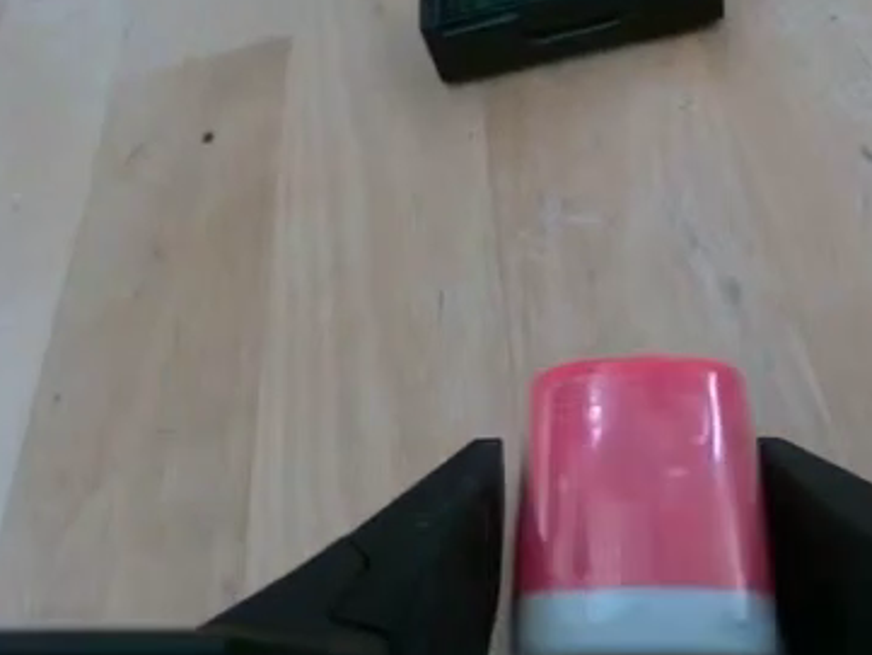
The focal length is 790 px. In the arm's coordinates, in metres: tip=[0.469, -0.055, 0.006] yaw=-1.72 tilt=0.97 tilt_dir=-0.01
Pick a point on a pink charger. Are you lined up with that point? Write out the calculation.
Pink charger: pixel (643, 552)
Going straight down, the gripper lands at: (621, 462)
Error right in the image: about 0.004 m
Error up in the image: about -0.020 m
Image right, in the arm's axes = (cos(yaw), sin(yaw)) = (cos(-1.72), sin(-1.72)) = (-0.149, -0.989)
Image up, in the arm's axes = (-sin(yaw), cos(yaw)) = (0.989, -0.149)
Move = error right * image right + error up * image up = 0.004 * (-0.149, -0.989) + (-0.020) * (0.989, -0.149) = (-0.020, -0.001) m
New position = tip + move = (0.469, -0.055) + (-0.020, -0.001) = (0.449, -0.056) m
Length of the move = sqrt((-0.020)^2 + (-0.001)^2) = 0.02002 m
Lined up (within 0.02 m)? 0.02002 >= 0.02, so no
